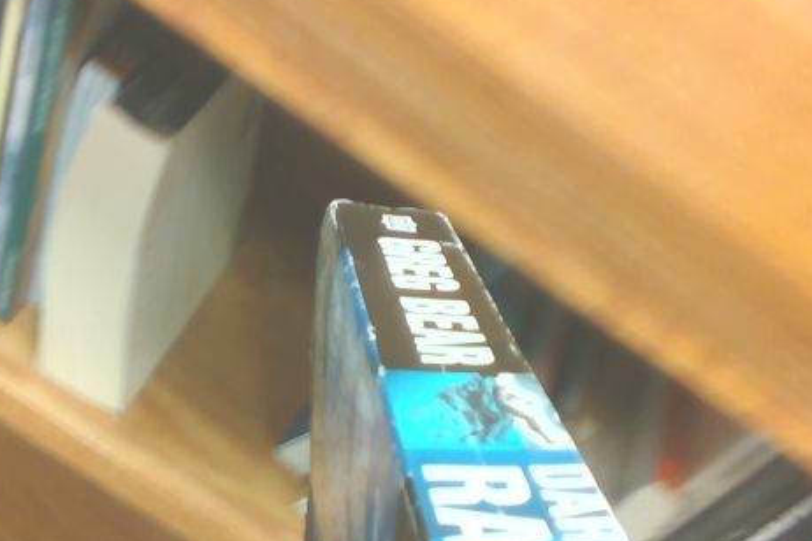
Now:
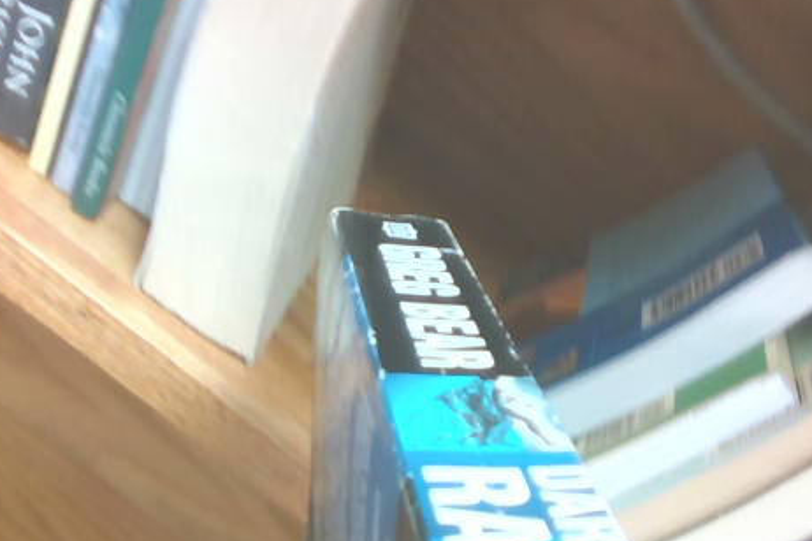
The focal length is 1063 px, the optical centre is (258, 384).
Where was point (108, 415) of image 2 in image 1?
hidden
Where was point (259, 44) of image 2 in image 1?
[89, 224]
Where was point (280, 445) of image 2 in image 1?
[135, 473]
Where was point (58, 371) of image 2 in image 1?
hidden
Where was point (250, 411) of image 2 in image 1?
[114, 451]
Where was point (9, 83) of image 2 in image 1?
out of view
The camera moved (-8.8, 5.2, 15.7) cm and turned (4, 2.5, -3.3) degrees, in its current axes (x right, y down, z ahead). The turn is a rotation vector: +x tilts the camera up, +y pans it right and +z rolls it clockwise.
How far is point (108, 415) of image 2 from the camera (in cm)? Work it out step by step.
In image 1: hidden, so can't triangulate
Depth ≈ 81.6 cm
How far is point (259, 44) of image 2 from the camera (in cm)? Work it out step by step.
In image 1: (89, 224)
Lens distortion: small
Without the rotation = (89, 224) rotated by (-4, -2.5, 3.3) degrees = (50, 287)
Disparity in y = 287 - 44 = 243 px
Pixels from centre = 287 - 384 = -97 px
Depth = (focal length * move down - pixels from centre * move ahead) / disparity = (1063 * 5.2 - (-97) * 15.7) / 243 = (5527.6 - (-1522.9)) / 243 = 7050.5 / 243 = 29.0 cm
